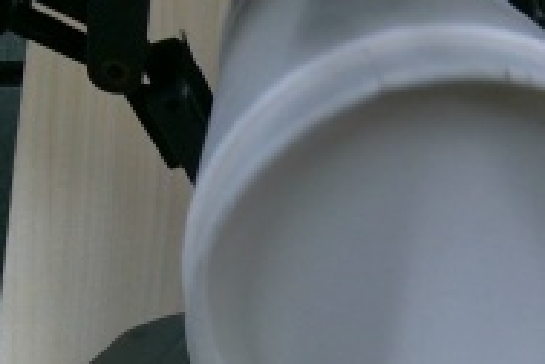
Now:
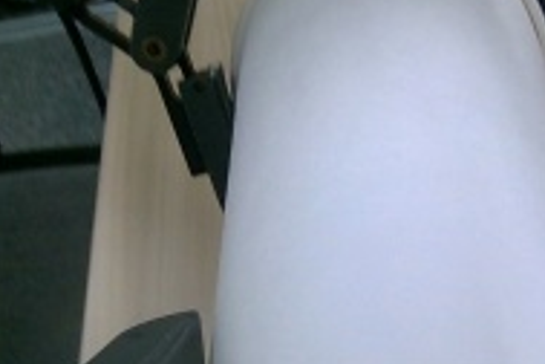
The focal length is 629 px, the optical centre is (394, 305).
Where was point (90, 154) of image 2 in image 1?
[3, 74]
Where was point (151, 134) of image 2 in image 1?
[76, 72]
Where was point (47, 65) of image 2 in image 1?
out of view
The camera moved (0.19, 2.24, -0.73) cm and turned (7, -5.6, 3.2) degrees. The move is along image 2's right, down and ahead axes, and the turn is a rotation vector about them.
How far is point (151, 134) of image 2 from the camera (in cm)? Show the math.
Match in image 1: (76, 72)
Lens distortion: small
Without the rotation = (76, 72) rotated by (-7, 5.6, -3.2) degrees = (150, 179)
Parallax in y = 179 - 134 = 45 px
Pixels from centre = 179 - 305 = -126 px
Depth = (focal length * move down - pixels from centre * move ahead) / parallax = (629 * 2.24 - (-126) * (-0.73)) / 45 = (1408.96 - 91.98) / 45 = 1316.98 / 45 = 29.3 cm
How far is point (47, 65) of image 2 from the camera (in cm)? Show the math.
Match in image 1: out of view, so can't triangulate
Estimated depth: about 140.8 cm
